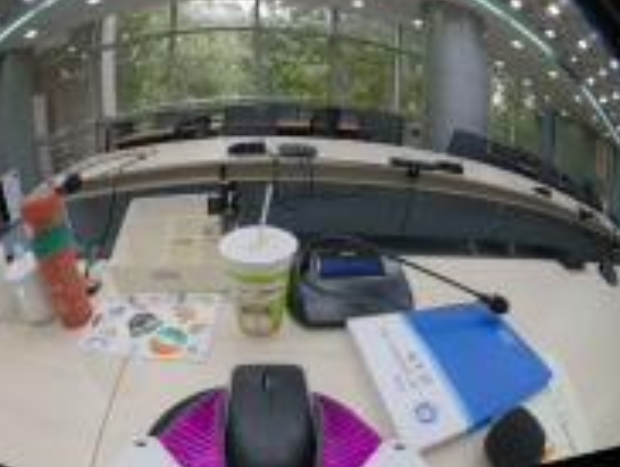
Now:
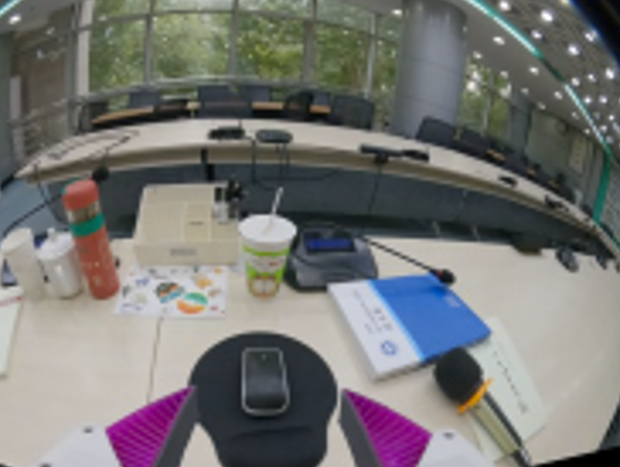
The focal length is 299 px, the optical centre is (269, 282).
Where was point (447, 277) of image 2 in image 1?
[501, 305]
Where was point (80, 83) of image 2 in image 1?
[106, 103]
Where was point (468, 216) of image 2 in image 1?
[504, 233]
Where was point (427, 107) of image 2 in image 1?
[456, 120]
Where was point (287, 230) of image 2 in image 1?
[285, 246]
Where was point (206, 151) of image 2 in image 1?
[225, 168]
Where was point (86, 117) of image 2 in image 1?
[112, 138]
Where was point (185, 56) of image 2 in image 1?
[215, 79]
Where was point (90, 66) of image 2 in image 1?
[114, 86]
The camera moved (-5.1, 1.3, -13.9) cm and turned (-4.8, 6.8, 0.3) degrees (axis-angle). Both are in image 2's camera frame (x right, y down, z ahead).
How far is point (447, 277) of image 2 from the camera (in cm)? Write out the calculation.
In image 1: (501, 305)
Lens distortion: too large to triangulate
Depth by eye ≈ 55.3 cm
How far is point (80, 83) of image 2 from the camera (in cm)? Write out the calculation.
In image 1: (106, 103)
Lens distortion: too large to triangulate
Depth by eye ≈ 332.1 cm
